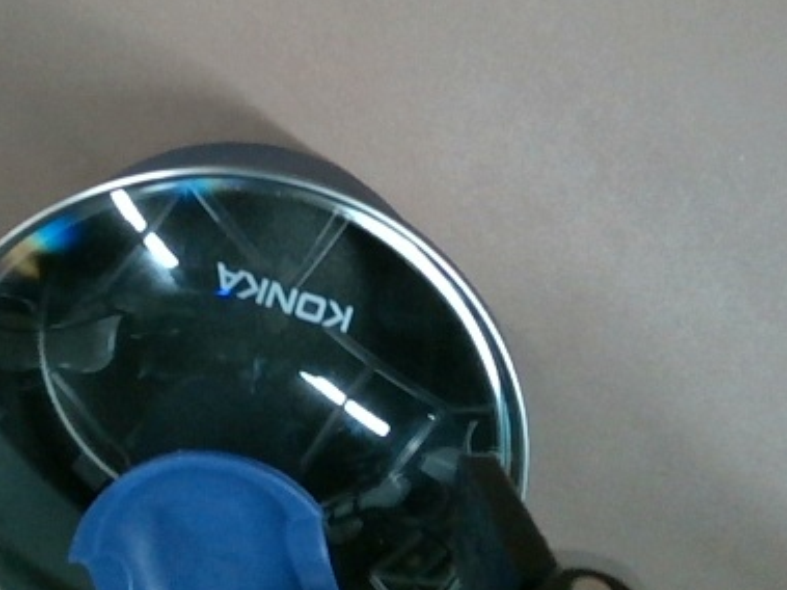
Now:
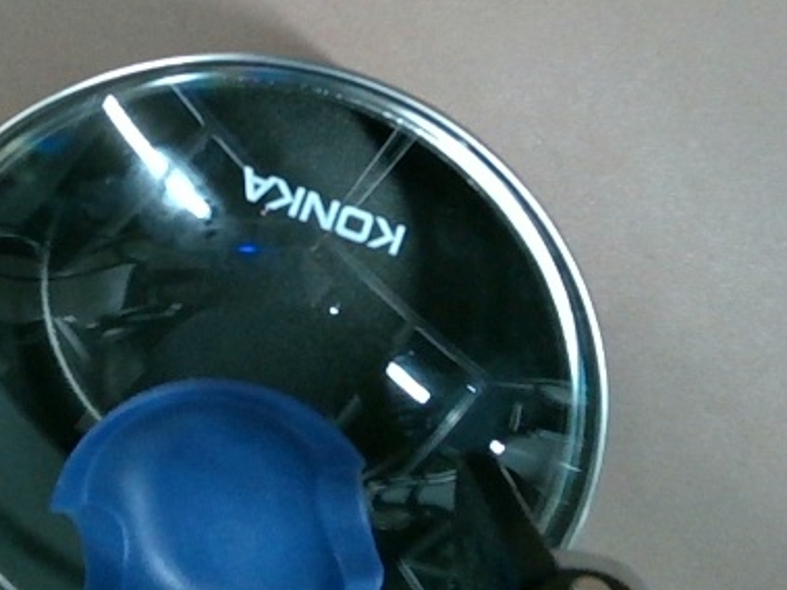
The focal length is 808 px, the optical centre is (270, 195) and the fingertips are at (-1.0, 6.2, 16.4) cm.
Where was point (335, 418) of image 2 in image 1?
[303, 459]
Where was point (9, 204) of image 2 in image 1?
[18, 292]
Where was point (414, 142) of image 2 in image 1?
[361, 227]
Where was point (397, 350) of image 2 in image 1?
[357, 394]
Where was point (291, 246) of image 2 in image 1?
[259, 327]
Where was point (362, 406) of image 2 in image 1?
[327, 444]
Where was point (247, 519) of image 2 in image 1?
[229, 560]
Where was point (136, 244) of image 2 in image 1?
[128, 324]
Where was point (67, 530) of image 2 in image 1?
[80, 574]
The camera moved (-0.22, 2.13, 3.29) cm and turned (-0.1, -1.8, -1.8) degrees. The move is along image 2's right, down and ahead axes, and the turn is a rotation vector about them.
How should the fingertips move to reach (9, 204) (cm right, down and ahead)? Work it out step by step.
Match in image 1: (18, 292)
Lens distortion: small
Without the rotation = (18, 292) rotated by (0.1, 1.8, 1.8) degrees = (43, 282)
Parallax in y = 282 − 204 = 78 px
Pixels from centre = 282 − 195 = 87 px
Depth = (focal length × move down − pixels from centre × move ahead) ÷ parallax = (808 × 2.13 − 87 × 3.29) ÷ 78 = (1721.04 − 286.23) ÷ 78 = 1434.81 ÷ 78 = 18.4 cm
Right of the camera = (x − centre x) × depth ÷ focal length = (9 − 270) × 18.4 ÷ 808 = -5.9 cm
Down from the camera = (y − centre y) × depth ÷ focal length = (204 − 195) × 18.4 ÷ 808 = 0.2 cm
From the fingertips = (right, down, depth) − fingertips = (-5.9, 0.2, 18.4) − (-1.0, 6.2, 16.4) = (-4.9, -6.0, 2.0) cm
Would closing now pinch that exact spot? no
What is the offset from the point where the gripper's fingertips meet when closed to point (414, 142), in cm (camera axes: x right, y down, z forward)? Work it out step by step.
Match in image 1: (361, 227)
Lens distortion: small
Without the rotation = (361, 227) rotated by (0.1, 1.8, 1.8) degrees = (386, 229)
Parallax in y = 229 − 142 = 87 px
Pixels from centre = 229 − 195 = 34 px
Depth = (focal length × move down − pixels from centre × move ahead) ÷ parallax = (808 × 2.13 − 34 × 3.29) ÷ 87 = (1721.04 − 111.86) ÷ 87 = 1609.18 ÷ 87 = 18.5 cm
Right of the camera = (x − centre x) × depth ÷ focal length = (414 − 270) × 18.5 ÷ 808 = 3.3 cm
Down from the camera = (y − centre y) × depth ÷ focal length = (142 − 195) × 18.5 ÷ 808 = -1.2 cm
From the fingertips = (right, down, depth) − fingertips = (3.3, -1.2, 18.5) − (-1.0, 6.2, 16.4) = (4.3, -7.4, 2.1) cm
Would closing now pinch that exact spot? no
